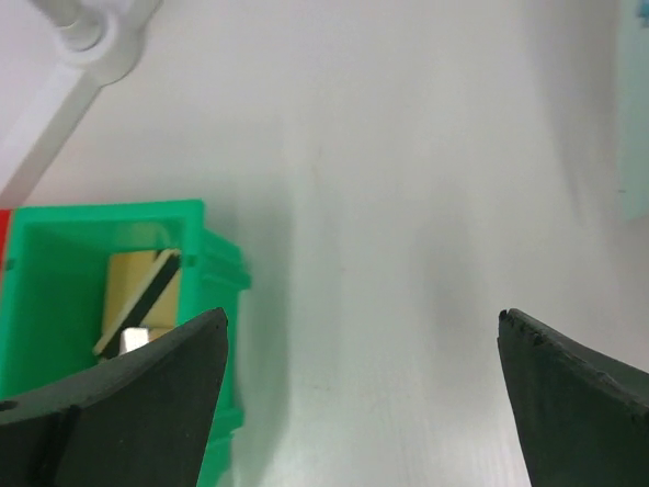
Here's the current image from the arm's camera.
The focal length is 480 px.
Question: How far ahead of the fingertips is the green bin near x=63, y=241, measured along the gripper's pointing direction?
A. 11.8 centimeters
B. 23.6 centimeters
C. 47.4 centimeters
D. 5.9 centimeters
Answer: A

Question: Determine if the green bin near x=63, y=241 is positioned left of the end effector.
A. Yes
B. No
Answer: A

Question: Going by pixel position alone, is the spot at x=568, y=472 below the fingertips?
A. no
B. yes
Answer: B

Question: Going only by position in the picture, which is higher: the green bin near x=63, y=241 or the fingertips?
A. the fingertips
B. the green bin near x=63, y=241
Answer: B

